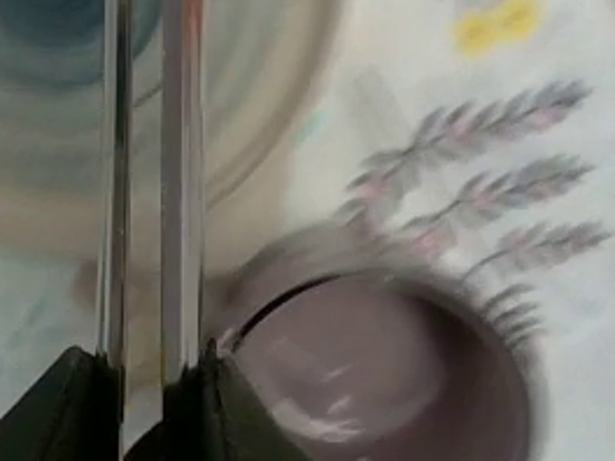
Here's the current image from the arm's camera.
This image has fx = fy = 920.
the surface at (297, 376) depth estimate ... 32.4 centimeters
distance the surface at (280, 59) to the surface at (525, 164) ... 9.1 centimeters
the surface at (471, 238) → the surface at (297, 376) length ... 7.7 centimeters
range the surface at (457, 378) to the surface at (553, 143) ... 8.6 centimeters
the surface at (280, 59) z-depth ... 30.1 centimeters
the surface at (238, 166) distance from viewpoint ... 30.1 centimeters
